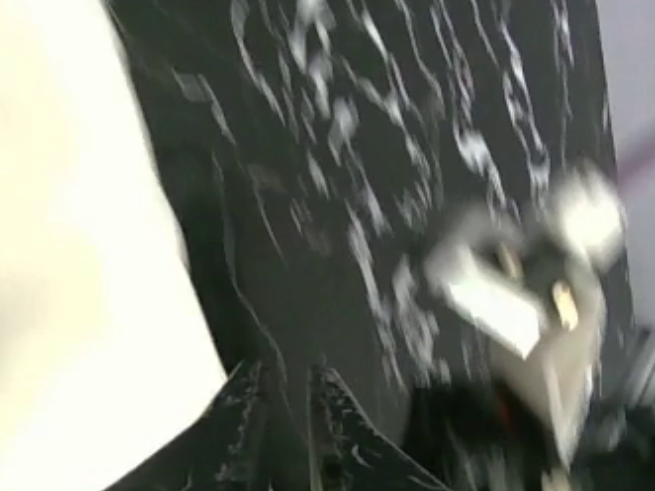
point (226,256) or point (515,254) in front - point (515,254)
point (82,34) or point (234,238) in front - point (82,34)
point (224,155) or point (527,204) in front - point (224,155)
